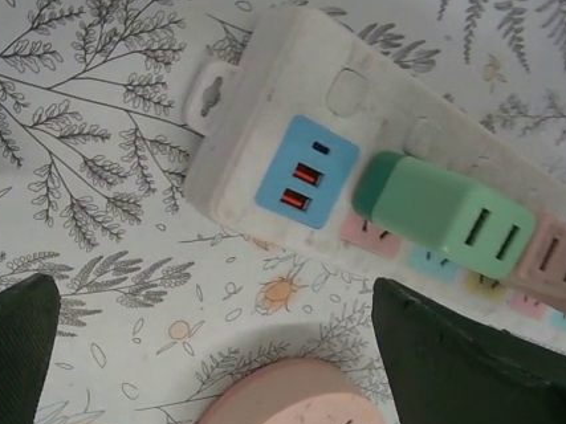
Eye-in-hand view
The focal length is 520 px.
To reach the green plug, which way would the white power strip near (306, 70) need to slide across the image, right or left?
right
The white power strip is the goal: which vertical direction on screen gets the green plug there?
up
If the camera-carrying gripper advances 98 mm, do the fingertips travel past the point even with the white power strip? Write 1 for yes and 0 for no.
1
